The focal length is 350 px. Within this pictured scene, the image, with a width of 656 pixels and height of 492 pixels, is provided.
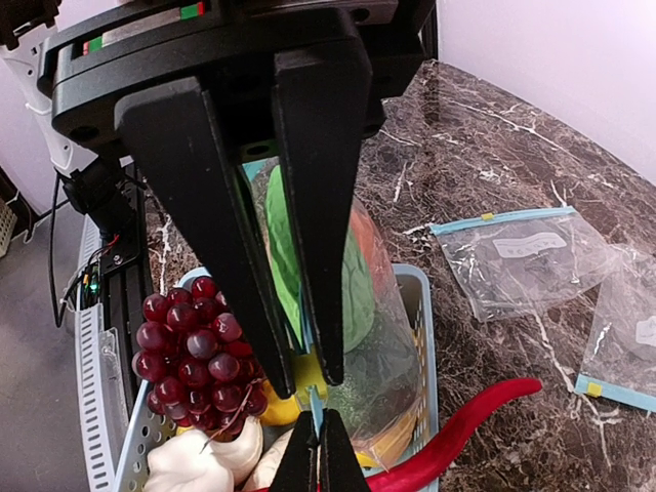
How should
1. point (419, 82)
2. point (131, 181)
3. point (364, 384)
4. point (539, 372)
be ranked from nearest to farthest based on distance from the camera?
point (364, 384)
point (539, 372)
point (131, 181)
point (419, 82)

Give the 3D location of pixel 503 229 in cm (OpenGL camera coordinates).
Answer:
(21.3, 2.1, -36.7)

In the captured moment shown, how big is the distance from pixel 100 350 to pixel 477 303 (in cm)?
41.9

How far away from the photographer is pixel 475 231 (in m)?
0.371

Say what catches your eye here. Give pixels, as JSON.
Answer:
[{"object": "light green gourd", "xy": [349, 268]}, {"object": "dark avocado", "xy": [410, 347]}]

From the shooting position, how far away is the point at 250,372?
23.5 cm

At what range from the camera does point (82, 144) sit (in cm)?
7.3

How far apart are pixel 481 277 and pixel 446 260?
1.72 inches

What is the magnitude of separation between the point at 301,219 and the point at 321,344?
31 mm

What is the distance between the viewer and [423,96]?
0.605 meters

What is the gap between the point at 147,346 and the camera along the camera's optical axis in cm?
20.4

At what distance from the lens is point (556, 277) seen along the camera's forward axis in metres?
0.301

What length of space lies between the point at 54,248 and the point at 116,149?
1.984 ft

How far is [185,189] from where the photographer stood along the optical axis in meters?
0.067

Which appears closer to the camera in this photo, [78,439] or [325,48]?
[325,48]

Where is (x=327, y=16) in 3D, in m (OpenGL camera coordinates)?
(0.002, 0.047, -0.061)

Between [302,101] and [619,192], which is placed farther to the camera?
[619,192]

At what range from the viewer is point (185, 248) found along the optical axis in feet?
1.450
